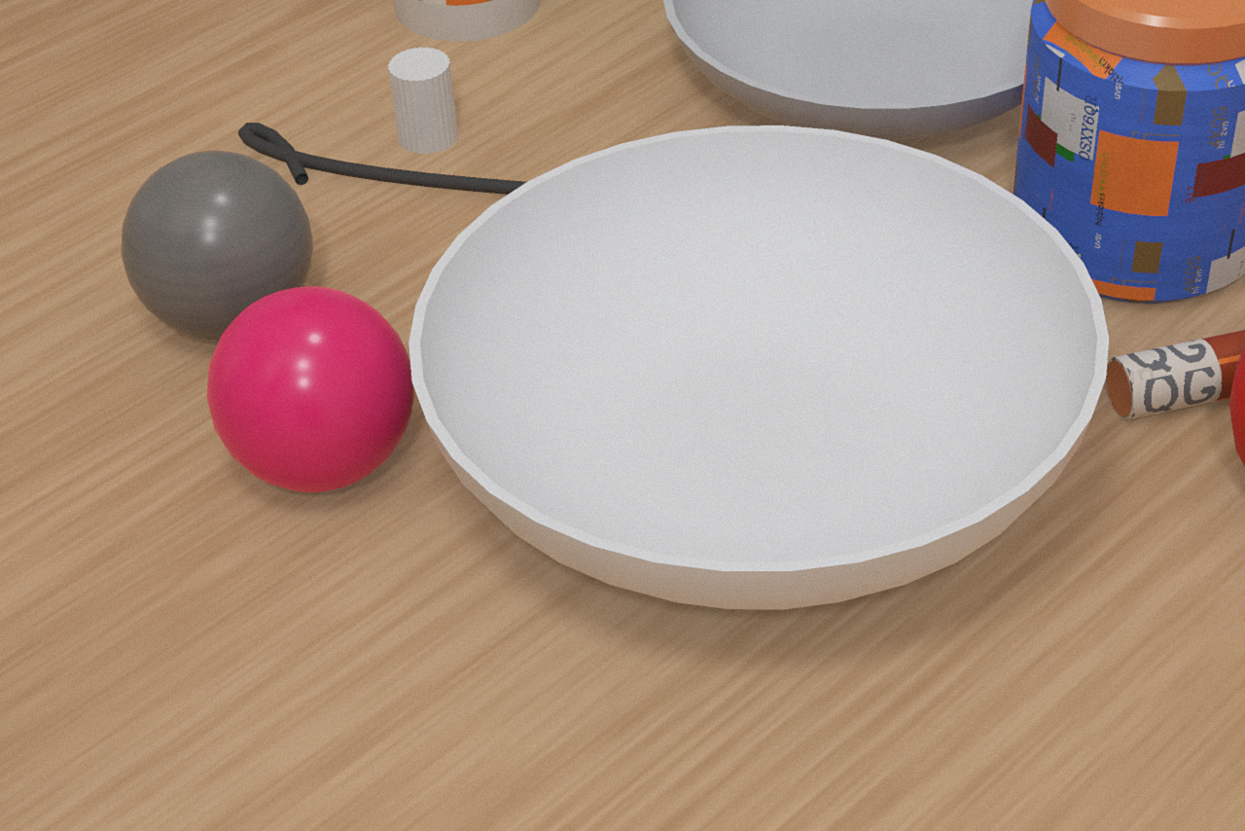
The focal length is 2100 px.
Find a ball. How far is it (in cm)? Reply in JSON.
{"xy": [213, 240], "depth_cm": 60.5}
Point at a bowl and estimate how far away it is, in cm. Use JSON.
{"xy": [862, 60], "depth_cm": 73.8}
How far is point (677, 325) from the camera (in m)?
0.63
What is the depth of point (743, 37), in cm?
74.5
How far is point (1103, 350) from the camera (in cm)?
54.7
